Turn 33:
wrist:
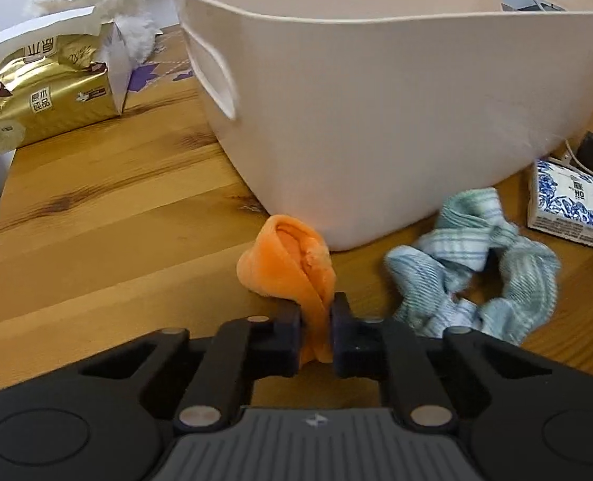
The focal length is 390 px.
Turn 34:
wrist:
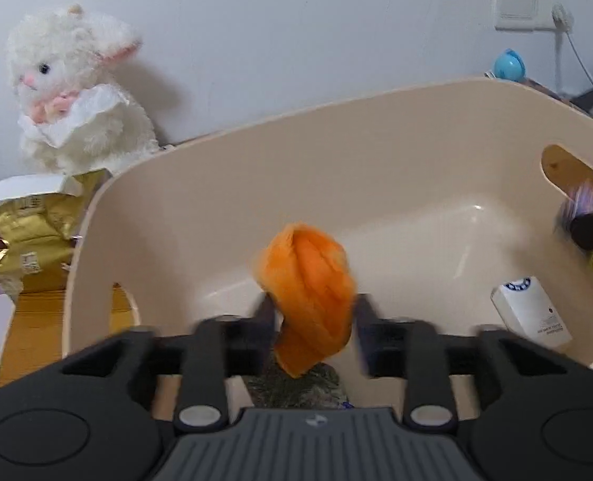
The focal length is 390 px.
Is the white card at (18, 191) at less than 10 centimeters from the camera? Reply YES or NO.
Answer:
NO.
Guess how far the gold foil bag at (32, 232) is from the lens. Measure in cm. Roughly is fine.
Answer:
30 centimeters.
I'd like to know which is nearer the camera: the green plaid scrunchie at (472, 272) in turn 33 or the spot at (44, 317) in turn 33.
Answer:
The green plaid scrunchie at (472, 272) in turn 33.
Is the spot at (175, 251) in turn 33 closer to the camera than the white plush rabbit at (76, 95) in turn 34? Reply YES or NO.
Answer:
YES.
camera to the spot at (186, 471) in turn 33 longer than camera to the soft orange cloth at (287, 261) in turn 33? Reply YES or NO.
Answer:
NO.
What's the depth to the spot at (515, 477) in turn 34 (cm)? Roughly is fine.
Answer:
4 centimeters.
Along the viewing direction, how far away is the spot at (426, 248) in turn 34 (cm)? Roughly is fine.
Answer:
29 centimeters.
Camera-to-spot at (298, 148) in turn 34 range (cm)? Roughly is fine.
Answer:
25 centimeters.
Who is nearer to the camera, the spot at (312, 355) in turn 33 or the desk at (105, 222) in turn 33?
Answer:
The spot at (312, 355) in turn 33.
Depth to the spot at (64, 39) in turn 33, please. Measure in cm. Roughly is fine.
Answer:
27 centimeters.
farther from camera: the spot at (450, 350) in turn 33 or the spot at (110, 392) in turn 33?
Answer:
The spot at (450, 350) in turn 33.
